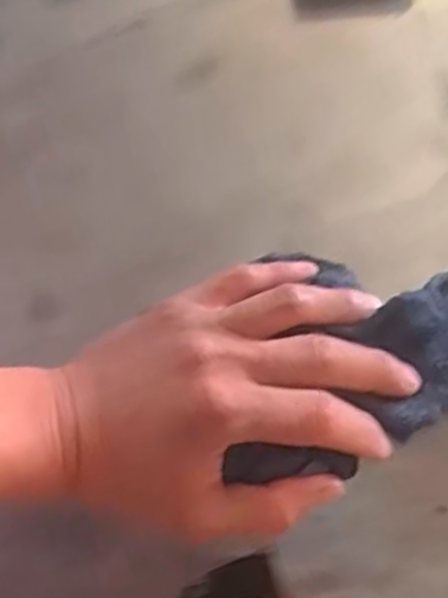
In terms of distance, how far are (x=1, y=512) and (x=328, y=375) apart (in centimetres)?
17.4

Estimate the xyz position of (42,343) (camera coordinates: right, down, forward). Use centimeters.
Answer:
(-9.5, 2.3, 41.1)

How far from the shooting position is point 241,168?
434 mm

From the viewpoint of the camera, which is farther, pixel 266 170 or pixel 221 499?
pixel 266 170

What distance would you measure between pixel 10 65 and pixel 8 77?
1.0 centimetres

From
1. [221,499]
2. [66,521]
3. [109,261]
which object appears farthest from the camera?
[109,261]

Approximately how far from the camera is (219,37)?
0.46 meters

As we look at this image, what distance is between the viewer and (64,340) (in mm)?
412

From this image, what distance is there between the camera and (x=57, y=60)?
0.45 meters

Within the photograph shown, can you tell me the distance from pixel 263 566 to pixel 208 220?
18.1 centimetres

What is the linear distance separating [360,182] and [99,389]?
0.19m

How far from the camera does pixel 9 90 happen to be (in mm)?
451

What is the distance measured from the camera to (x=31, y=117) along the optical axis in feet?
1.46

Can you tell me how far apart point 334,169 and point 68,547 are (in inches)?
9.53

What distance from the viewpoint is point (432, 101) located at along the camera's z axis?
0.45m

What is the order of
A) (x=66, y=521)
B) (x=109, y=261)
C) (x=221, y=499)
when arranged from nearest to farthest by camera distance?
(x=221, y=499)
(x=66, y=521)
(x=109, y=261)

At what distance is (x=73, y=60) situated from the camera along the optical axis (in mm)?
455

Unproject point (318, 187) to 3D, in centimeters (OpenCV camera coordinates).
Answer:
(5.2, -6.2, 42.9)

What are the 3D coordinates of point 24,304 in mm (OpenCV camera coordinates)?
(-106, 3, 417)

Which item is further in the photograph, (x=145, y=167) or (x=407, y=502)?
(x=145, y=167)

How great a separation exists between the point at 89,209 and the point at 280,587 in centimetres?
22.0

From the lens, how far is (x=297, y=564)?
1.215ft

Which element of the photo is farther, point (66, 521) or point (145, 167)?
point (145, 167)
